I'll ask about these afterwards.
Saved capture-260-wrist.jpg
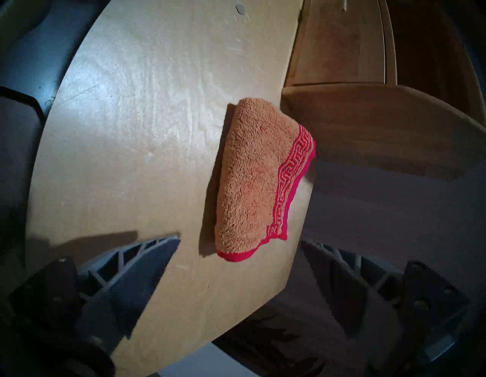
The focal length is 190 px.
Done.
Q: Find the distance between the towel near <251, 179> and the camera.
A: around 214mm
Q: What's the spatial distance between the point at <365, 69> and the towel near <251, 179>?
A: around 234mm
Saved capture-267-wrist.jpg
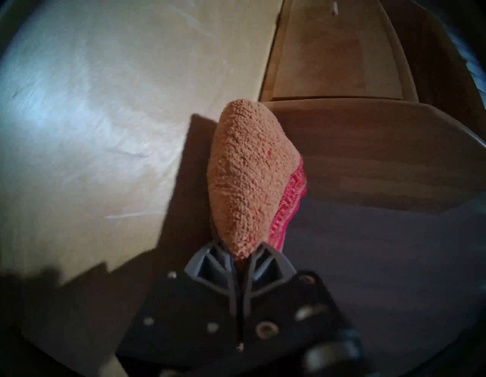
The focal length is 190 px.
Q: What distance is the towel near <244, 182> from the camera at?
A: around 100mm
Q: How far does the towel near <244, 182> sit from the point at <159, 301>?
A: around 66mm
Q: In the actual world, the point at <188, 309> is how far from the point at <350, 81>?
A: around 248mm
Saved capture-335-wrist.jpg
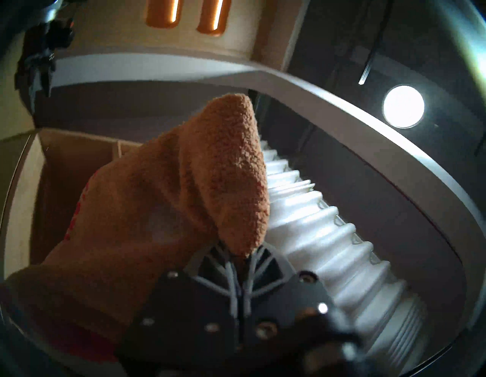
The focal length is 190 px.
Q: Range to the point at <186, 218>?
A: around 114mm
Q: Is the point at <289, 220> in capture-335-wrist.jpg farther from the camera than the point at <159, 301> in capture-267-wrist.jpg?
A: yes
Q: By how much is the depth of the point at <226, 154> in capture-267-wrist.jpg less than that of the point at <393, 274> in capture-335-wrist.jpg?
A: 1338mm
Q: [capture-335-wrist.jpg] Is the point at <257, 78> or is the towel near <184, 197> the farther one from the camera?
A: the point at <257, 78>
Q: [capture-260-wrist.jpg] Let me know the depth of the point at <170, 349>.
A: around 199mm
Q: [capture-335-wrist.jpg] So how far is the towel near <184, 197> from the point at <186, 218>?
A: around 15mm
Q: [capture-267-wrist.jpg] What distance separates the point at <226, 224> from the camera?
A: around 97mm
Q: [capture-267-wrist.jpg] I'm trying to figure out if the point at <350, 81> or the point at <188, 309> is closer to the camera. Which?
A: the point at <188, 309>
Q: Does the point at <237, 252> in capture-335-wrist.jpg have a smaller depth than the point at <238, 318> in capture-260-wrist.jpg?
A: yes
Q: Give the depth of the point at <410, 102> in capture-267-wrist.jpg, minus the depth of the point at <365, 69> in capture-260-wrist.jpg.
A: -79mm
